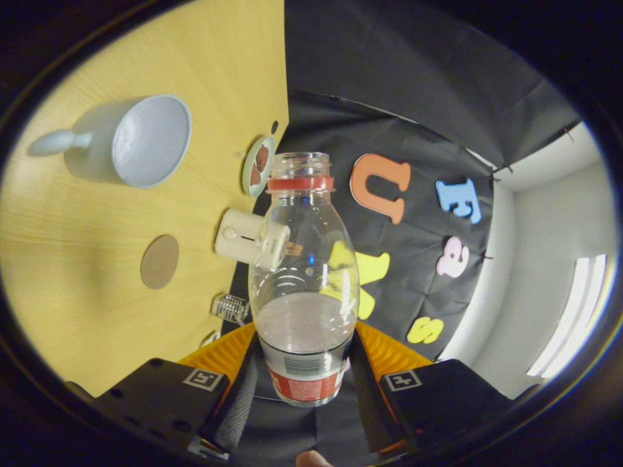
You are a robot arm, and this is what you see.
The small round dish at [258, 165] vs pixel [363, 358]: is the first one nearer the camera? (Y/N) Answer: N
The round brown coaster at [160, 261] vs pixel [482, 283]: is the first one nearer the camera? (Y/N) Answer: Y
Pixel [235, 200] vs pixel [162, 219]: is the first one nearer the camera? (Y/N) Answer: N
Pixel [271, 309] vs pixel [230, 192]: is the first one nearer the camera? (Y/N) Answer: Y
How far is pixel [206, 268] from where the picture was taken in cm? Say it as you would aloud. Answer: forty-six centimetres
